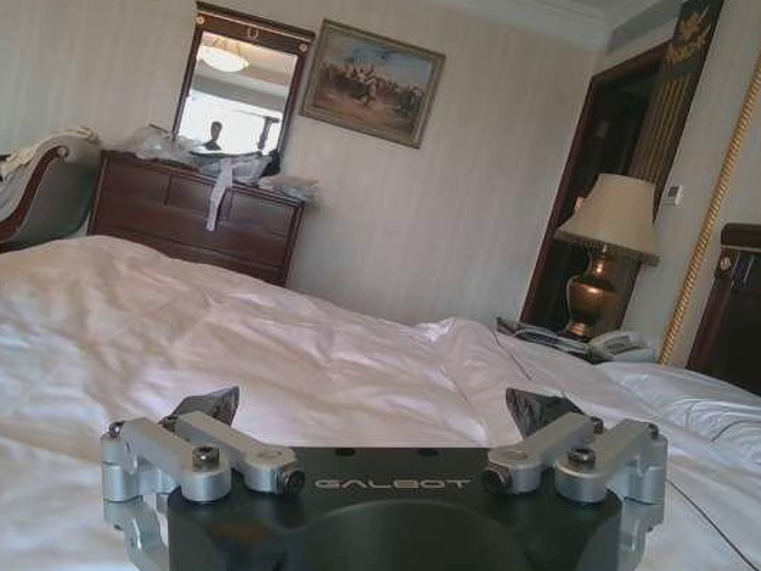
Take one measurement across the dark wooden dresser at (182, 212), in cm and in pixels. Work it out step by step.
True size ≈ 114.9 cm
Edge pixels: (97, 190), (293, 242)
Apparent size = √((293 − 97)² + (242 − 190)²) = 203 px
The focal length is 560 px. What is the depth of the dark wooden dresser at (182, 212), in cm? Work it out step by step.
Distance = focal length × true size / apparent size = 560 × 114.9 / 203 = 317.0 cm
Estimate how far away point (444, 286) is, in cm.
380.4
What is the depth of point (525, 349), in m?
1.531
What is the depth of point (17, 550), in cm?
41.9
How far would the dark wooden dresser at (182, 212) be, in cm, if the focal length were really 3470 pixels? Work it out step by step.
Distance = focal length × true size / apparent size = 3470 × 114.9 / 203 = 1964.1 cm
